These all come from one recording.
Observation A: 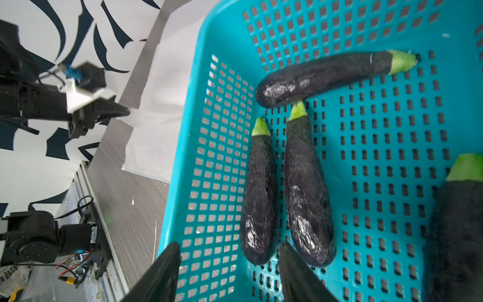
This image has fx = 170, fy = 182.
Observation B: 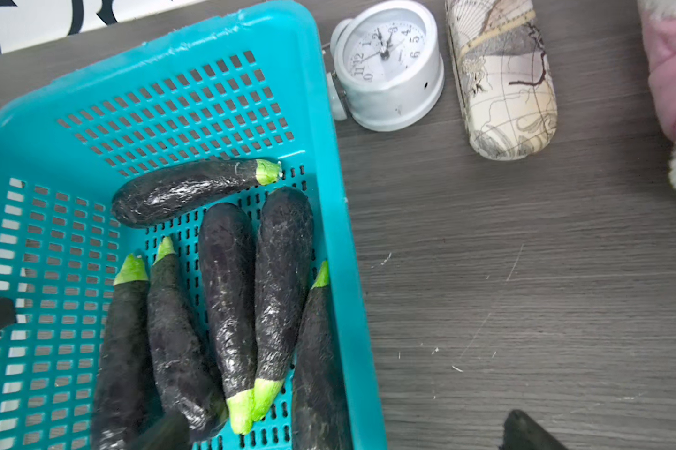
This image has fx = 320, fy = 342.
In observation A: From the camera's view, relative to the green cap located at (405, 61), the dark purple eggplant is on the left.
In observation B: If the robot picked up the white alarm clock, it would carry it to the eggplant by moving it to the left in the frame.
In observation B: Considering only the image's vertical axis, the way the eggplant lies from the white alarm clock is down.
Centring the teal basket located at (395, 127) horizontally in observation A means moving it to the left.
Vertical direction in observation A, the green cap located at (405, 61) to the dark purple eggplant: down.
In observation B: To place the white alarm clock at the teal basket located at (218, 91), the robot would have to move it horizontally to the left in the image.
